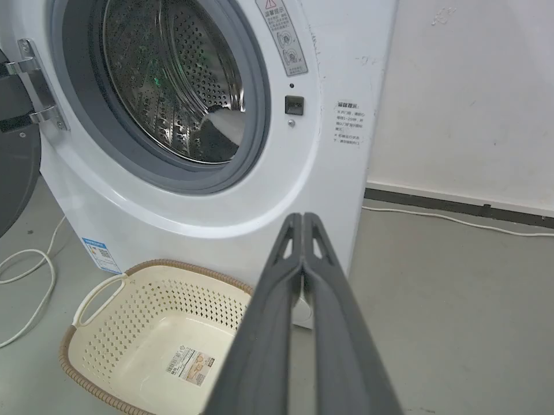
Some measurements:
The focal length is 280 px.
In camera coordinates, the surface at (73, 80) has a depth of forty-seven centimetres.
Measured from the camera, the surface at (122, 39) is fifty-two centimetres away.
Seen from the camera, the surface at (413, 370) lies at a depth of fifty-three centimetres.
